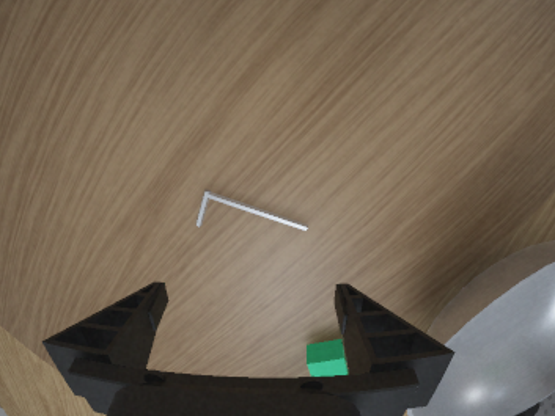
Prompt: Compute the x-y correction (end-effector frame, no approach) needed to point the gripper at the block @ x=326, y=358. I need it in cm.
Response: Right 4.3 cm / down 9.8 cm.

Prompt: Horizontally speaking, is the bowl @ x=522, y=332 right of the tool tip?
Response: Yes.

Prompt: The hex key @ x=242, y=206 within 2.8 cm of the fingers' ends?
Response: No.

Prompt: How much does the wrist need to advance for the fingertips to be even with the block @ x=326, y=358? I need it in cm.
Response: 5.2 cm.

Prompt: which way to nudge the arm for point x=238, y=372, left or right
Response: Left.

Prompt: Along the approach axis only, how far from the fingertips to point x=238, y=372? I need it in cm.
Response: 7.2 cm.

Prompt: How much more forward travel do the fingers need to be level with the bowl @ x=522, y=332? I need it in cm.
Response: 5.4 cm.

